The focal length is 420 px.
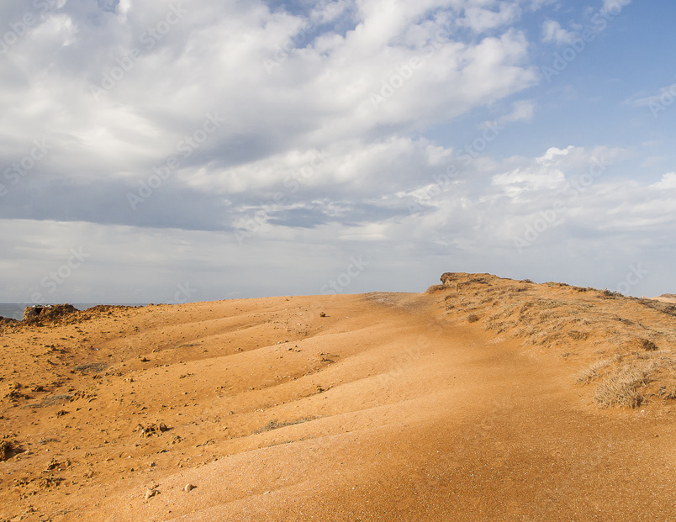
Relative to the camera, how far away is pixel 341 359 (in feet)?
61.2

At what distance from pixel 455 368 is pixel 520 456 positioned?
7.22 metres

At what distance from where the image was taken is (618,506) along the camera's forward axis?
5.54 meters

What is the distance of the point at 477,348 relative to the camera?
54.7 feet

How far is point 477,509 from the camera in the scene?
5.83m

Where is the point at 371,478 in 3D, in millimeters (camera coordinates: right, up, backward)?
(545, -3439, -6862)

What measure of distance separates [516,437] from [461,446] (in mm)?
1098

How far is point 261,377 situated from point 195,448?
5922 mm

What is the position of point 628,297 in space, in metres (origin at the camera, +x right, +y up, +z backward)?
(17.61, -2.28, -24.88)

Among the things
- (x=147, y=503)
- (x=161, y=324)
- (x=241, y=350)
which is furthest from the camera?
(x=161, y=324)

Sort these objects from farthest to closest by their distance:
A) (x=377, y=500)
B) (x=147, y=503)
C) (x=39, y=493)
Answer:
1. (x=39, y=493)
2. (x=147, y=503)
3. (x=377, y=500)

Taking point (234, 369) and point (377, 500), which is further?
point (234, 369)

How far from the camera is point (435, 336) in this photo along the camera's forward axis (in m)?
20.1

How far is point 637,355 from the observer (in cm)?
1086

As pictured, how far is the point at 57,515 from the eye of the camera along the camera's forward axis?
26.4 feet

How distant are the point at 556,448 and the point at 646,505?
1812 millimetres

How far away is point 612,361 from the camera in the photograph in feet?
35.1

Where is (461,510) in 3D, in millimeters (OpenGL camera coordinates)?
(1691, -3399, -5869)

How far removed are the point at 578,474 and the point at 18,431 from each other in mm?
14614

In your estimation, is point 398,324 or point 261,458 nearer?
point 261,458

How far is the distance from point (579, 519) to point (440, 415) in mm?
4143

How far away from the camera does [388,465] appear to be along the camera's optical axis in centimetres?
728

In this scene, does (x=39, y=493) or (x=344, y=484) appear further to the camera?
(x=39, y=493)
